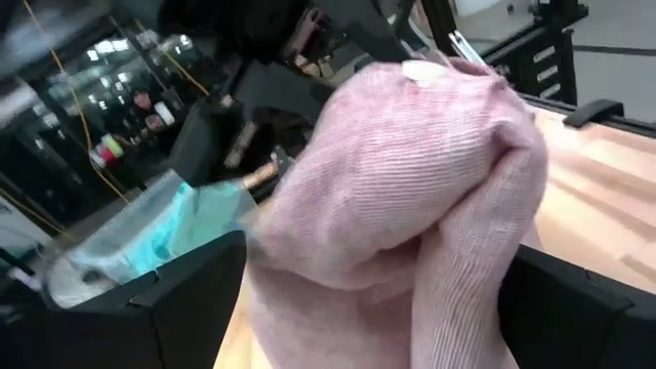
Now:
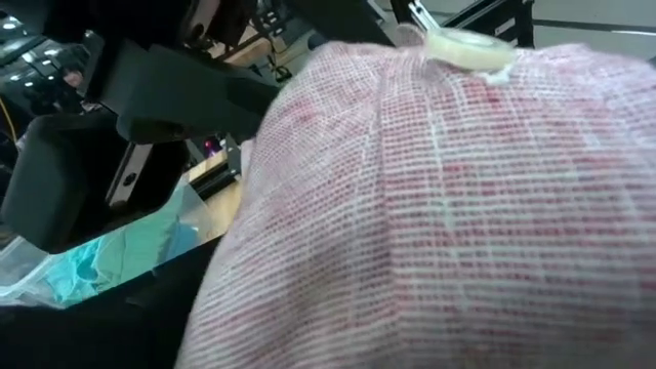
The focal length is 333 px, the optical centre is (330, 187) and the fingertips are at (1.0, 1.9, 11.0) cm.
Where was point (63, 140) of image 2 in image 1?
[211, 120]
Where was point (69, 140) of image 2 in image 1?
[214, 120]
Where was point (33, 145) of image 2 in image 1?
[196, 120]
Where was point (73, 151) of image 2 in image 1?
[216, 126]
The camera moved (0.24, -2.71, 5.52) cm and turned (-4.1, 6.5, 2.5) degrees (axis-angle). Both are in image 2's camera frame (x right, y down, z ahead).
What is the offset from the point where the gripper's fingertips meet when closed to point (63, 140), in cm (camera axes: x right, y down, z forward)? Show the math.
Match in image 1: (211, 120)
Lens distortion: small
Corrected for the turn = (211, 120) rotated by (4.1, -6.5, -2.5) degrees = (160, 97)
Disparity in x = 160 − 63 = 97 px
Pixels from centre = 160 − 330 = -170 px
Depth = (focal length × move right − pixels from centre × move ahead) ÷ disparity = (333 × 0.24 − (-170) × 5.52) ÷ 97 = (79.92 − (-938.4)) ÷ 97 = 1018.32 ÷ 97 = 10.5 cm
Right of the camera = (x − centre x) × depth ÷ focal length = (63 − 330) × 10.5 ÷ 333 = -8.4 cm
Down from the camera = (y − centre y) × depth ÷ focal length = (140 − 187) × 10.5 ÷ 333 = -1.5 cm
Offset = (right, down, depth) − fingertips = (-8.4, -1.5, 10.5) − (1.0, 1.9, 11.0) = (-9.4, -3.4, -0.5) cm
Between the fingers? no
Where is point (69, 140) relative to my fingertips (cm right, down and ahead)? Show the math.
Match in image 1: (214, 120)
Lens distortion: small
Corrected for the turn = (214, 120) rotated by (4.1, -6.5, -2.5) degrees = (164, 97)
Disparity in x = 164 − 69 = 95 px
Pixels from centre = 164 − 330 = -166 px
Depth = (focal length × move right − pixels from centre × move ahead) ÷ disparity = (333 × 0.24 − (-166) × 5.52) ÷ 95 = (79.92 − (-916.32)) ÷ 95 = 996.24 ÷ 95 = 10.5 cm
Right of the camera = (x − centre x) × depth ÷ focal length = (69 − 330) × 10.5 ÷ 333 = -8.2 cm
Down from the camera = (y − centre y) × depth ÷ focal length = (140 − 187) × 10.5 ÷ 333 = -1.5 cm
Offset = (right, down, depth) − fingertips = (-8.2, -1.5, 10.5) − (1.0, 1.9, 11.0) = (-9.2, -3.4, -0.5) cm
Between the fingers? no
